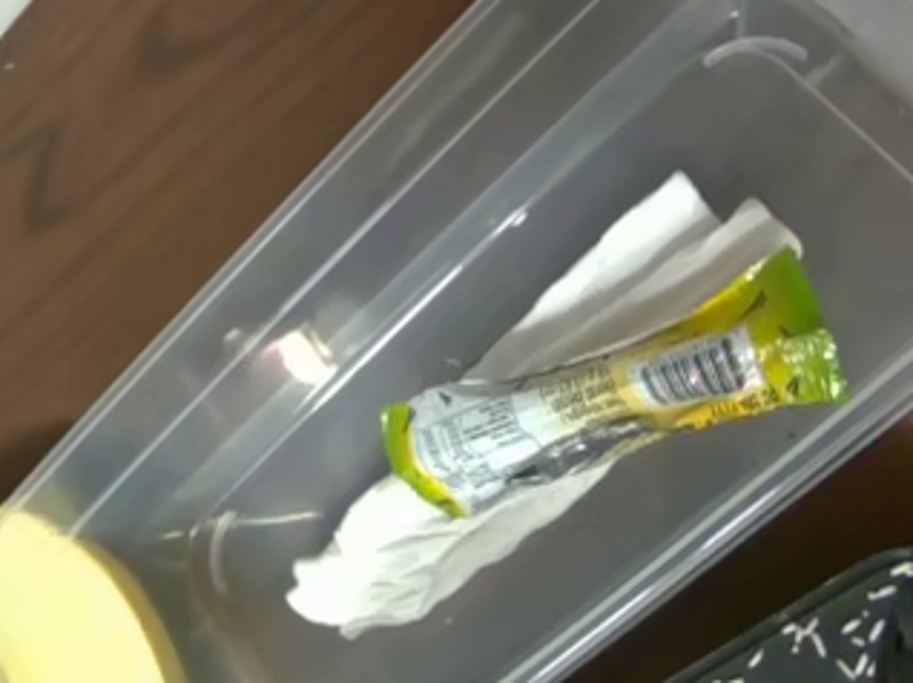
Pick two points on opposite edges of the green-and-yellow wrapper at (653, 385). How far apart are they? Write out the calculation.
Real size ≈ 13.1 cm
Edge pixels: (405, 483), (822, 320)
Apparent size = √((822 − 405)² + (483 − 320)²) = 448 px
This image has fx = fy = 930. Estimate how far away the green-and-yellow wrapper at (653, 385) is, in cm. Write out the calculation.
Depth = focal length × real size ÷ apparent size = 930 × 13.1 ÷ 448 = 27.2 cm
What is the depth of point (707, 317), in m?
0.24
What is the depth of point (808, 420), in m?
0.28
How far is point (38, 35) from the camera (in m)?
0.44
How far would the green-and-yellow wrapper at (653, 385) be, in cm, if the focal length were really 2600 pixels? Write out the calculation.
Depth = focal length × real size ÷ apparent size = 2600 × 13.1 ÷ 448 = 76.0 cm
